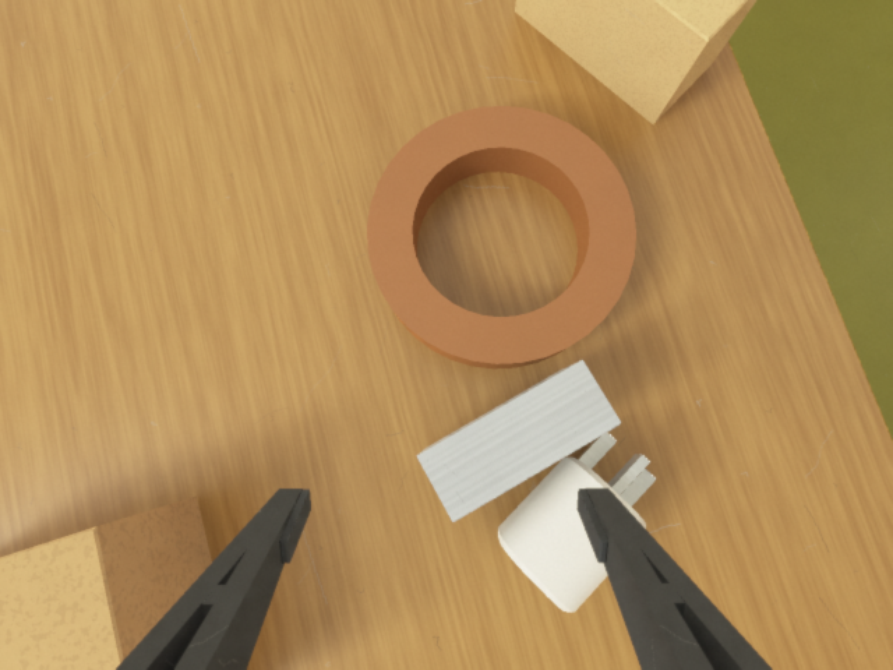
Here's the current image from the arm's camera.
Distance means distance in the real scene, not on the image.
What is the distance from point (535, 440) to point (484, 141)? approx. 0.13 m
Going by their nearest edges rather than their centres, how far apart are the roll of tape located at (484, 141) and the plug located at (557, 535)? approx. 0.04 m
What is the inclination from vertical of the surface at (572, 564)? approx. 88°
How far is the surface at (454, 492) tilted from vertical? approx. 90°
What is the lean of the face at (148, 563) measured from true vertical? approx. 0°
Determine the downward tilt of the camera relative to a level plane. approx. 81°
